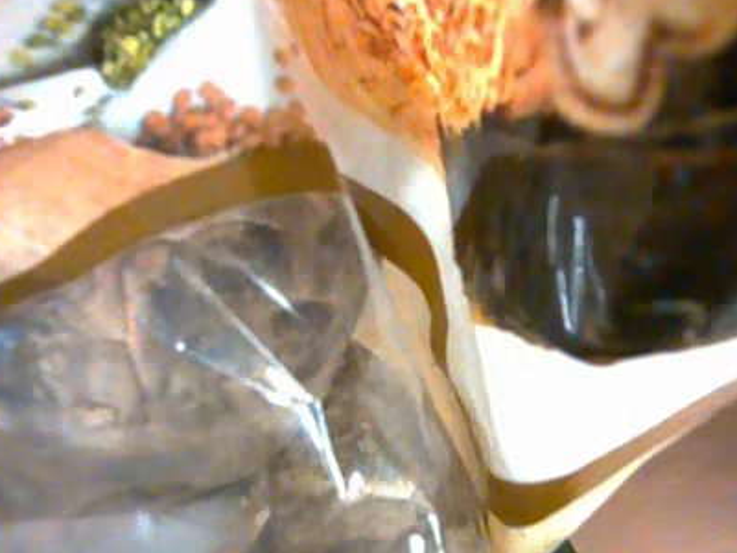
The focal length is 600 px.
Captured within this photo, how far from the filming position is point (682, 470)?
34.9 centimetres

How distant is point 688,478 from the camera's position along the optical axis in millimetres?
346

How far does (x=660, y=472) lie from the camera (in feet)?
1.15

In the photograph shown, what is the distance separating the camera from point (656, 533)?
1.122ft
